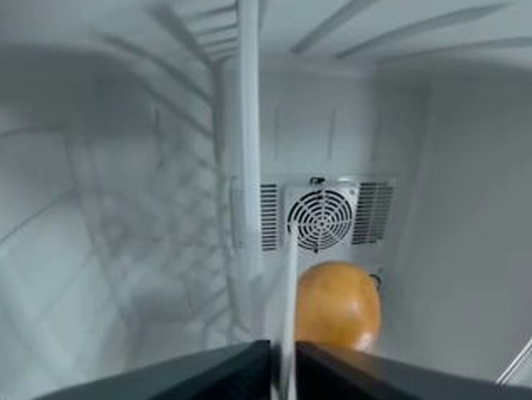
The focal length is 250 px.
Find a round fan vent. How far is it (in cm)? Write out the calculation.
Location: (323, 211)
Endpoints: (288, 220), (352, 220)
Span in the image = 352 - 288 = 64 px
Actual span ~ 8.3 cm
Distance from the camera = focal length * actual span / span in the image = 250 * 8.3 / 64 = 32.4 cm
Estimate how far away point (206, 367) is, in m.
0.075
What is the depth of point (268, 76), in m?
0.231
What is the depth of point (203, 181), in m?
0.266
